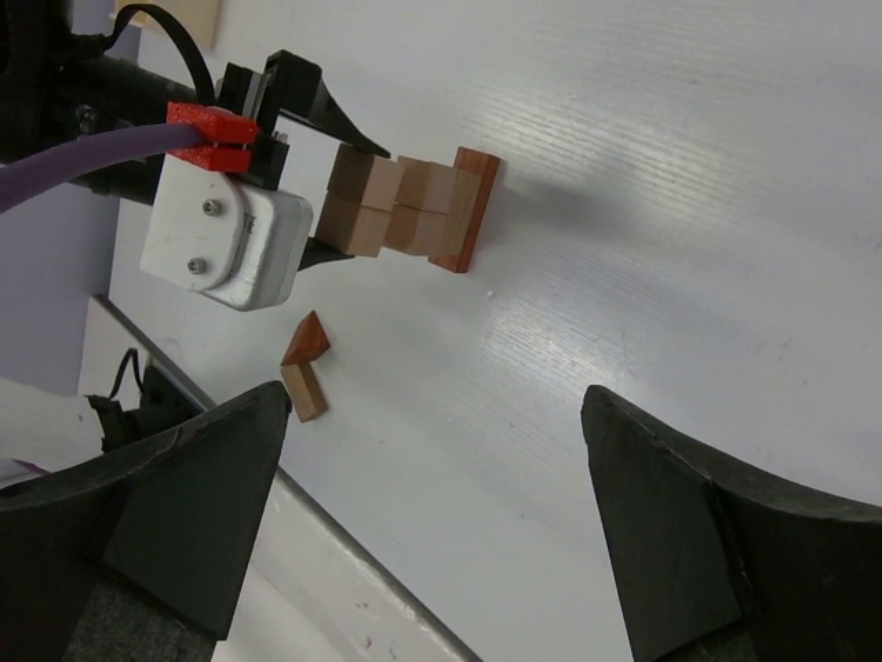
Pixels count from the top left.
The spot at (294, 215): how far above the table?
Measured up from the table, the spot at (294, 215) is at 230 millimetres.
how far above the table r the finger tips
The tool tip's height over the table is 233 millimetres.
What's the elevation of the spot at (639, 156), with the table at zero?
Relative to the table, the height of the spot at (639, 156) is 0 millimetres.
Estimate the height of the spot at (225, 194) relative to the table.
The spot at (225, 194) is 250 millimetres above the table.
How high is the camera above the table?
The lens's height over the table is 349 millimetres.
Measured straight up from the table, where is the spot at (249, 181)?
The spot at (249, 181) is 243 millimetres above the table.
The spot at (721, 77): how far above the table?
The spot at (721, 77) is 0 millimetres above the table.
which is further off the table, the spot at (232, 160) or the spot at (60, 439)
Of the spot at (232, 160) and the spot at (60, 439), the spot at (232, 160) is higher.
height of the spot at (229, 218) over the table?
Measured up from the table, the spot at (229, 218) is at 250 millimetres.
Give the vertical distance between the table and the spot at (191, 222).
Relative to the table, the height of the spot at (191, 222) is 255 millimetres.
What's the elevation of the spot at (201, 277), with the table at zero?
Relative to the table, the height of the spot at (201, 277) is 253 millimetres.
